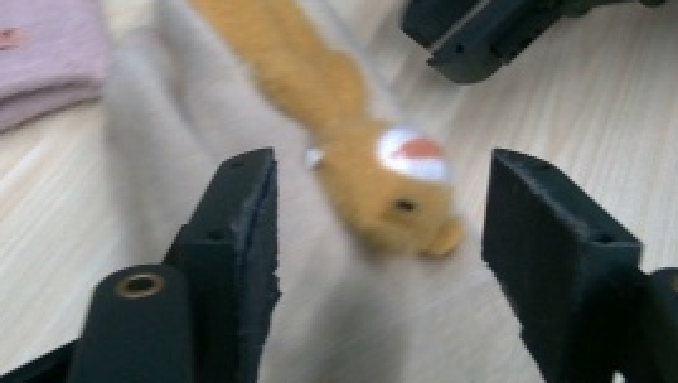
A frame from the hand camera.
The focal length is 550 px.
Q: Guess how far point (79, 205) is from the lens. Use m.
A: Approximately 0.175 m.
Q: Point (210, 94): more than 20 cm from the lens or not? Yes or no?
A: No.
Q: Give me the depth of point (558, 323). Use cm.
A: That's 7.8 cm.
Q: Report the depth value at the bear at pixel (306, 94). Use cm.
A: I'd estimate 16.1 cm.
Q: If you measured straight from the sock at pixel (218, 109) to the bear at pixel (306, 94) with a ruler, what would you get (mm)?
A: approx 27 mm
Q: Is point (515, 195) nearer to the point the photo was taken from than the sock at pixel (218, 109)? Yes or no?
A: Yes.
